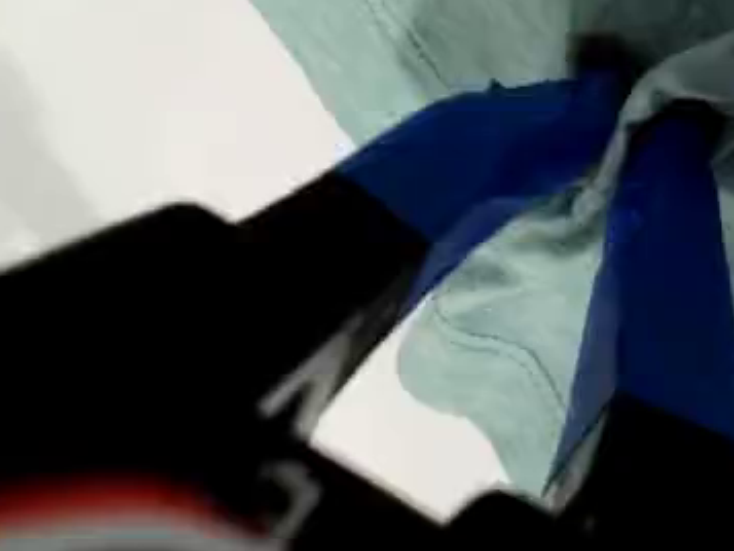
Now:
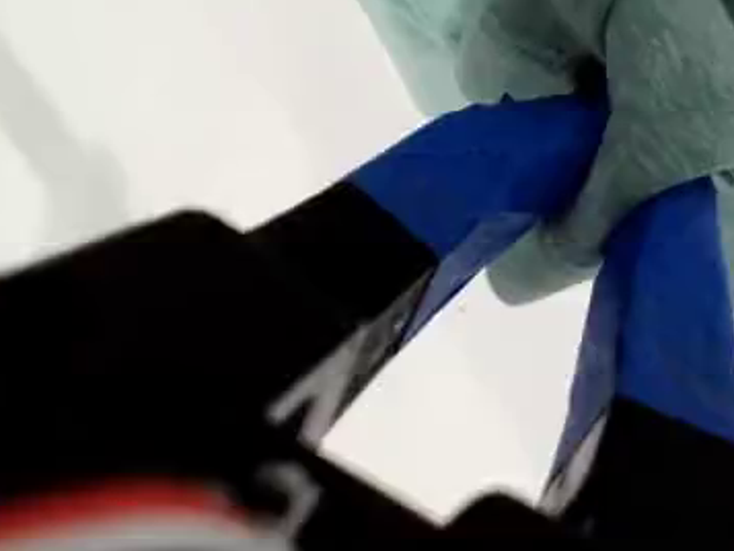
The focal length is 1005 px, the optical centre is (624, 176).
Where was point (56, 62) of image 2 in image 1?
out of view
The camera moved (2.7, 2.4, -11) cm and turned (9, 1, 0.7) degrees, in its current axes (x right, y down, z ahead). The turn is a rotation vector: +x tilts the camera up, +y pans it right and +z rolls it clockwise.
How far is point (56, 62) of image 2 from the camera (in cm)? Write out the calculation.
Same point in image 1: out of view, so can't triangulate
Depth ≈ 31.7 cm
